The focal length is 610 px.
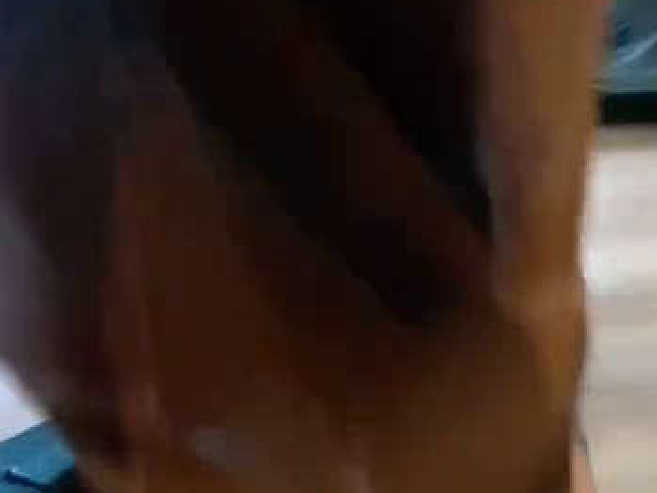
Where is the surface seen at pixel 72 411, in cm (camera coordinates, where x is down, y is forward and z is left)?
(1.4, 5.3, 2.1)

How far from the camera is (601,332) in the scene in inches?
7.12

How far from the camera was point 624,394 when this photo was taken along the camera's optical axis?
16.1cm

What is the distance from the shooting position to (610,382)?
0.164 metres

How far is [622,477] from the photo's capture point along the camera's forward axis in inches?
5.52

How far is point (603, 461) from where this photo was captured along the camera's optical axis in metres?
0.144

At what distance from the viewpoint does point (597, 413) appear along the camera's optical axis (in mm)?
157

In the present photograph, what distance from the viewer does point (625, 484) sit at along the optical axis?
13.9 centimetres

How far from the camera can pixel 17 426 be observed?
18.4cm

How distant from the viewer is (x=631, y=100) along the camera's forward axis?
0.949ft
